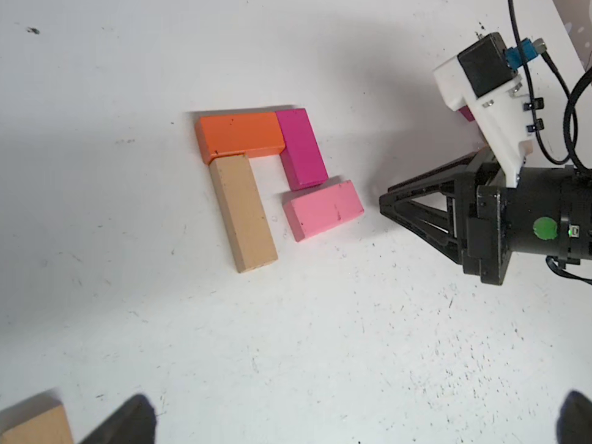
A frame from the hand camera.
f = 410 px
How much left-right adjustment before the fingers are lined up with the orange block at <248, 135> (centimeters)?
7.8 centimeters to the left, more or less.

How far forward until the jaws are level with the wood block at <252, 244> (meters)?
About 0.166 meters, forward only.

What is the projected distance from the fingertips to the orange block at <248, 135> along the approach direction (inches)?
Roughly 8.8 inches.

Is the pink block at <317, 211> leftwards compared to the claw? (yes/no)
yes

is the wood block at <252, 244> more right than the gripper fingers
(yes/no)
no

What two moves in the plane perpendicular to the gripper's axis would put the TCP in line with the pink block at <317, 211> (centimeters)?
Move the gripper 2.7 centimeters to the left and 7.5 centimeters down.

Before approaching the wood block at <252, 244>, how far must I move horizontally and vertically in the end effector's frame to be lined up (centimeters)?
To center the wood block at <252, 244> on the tool axis, the gripper moves 6.8 centimeters to the left and 7.5 centimeters down.

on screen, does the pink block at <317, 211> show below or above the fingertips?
The pink block at <317, 211> appears above the fingertips in the 2D image.

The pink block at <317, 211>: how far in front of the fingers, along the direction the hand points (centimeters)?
The pink block at <317, 211> is 20.6 centimeters ahead.

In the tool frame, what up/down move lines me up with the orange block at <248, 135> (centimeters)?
It's 2.4 centimeters down.

